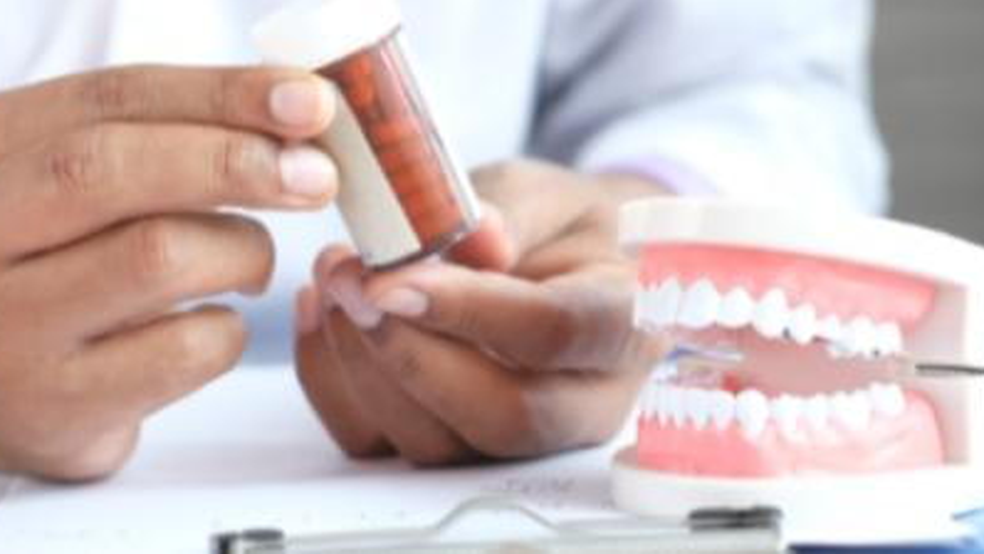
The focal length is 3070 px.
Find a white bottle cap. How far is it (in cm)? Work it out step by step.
Pixel: (330, 25)
Edge pixels: (258, 50), (396, 6)
Span in pixels = √((396 - 258)² + (50 - 6)²) = 145 px
True span ≈ 3.7 cm
Distance from the camera = focal length × true span / span in pixels = 3070 × 3.7 / 145 = 78.3 cm
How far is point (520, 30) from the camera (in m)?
1.135
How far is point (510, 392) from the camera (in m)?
0.875
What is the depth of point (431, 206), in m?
0.811
